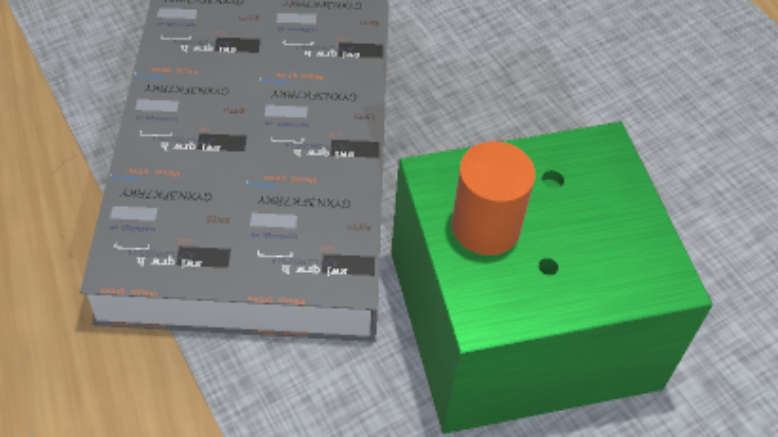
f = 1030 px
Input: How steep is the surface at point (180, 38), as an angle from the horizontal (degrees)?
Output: Roughly 0°
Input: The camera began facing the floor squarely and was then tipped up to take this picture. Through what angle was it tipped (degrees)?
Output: Roughly 34°
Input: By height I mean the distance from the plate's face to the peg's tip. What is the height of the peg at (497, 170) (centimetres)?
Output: Roughly 3 centimeters
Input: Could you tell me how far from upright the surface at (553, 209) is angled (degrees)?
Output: Roughly 90°
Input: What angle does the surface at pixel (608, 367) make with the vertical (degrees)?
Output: Roughly 0°
